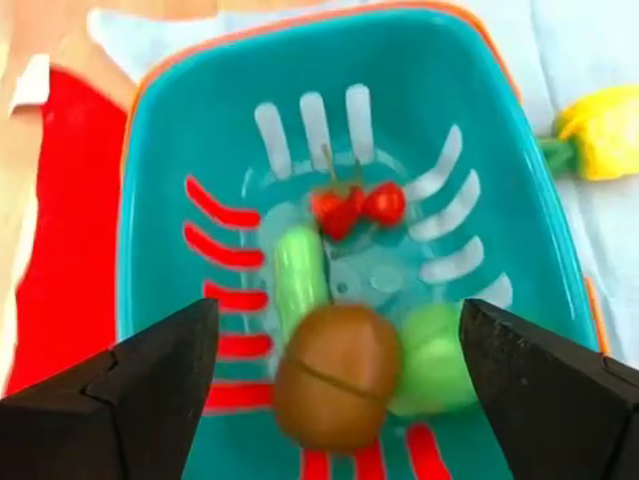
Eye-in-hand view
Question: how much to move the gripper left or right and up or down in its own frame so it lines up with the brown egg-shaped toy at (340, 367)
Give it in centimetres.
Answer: Go 0.4 cm right and 4.7 cm down.

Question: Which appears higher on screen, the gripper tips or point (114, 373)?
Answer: In the camera image, the gripper tips appear higher than point (114, 373).

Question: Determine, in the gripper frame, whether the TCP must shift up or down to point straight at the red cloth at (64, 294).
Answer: It's down.

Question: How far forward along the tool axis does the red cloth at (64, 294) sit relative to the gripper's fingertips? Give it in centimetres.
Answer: The red cloth at (64, 294) is 14.4 cm ahead.

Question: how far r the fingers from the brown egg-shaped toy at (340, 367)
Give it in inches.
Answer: 2.6 in from the fingertips.

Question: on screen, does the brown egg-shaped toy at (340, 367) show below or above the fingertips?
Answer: In the photo, the brown egg-shaped toy at (340, 367) is below the fingertips.

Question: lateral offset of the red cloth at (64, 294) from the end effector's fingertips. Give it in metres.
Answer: Estimate: 0.160 m left.

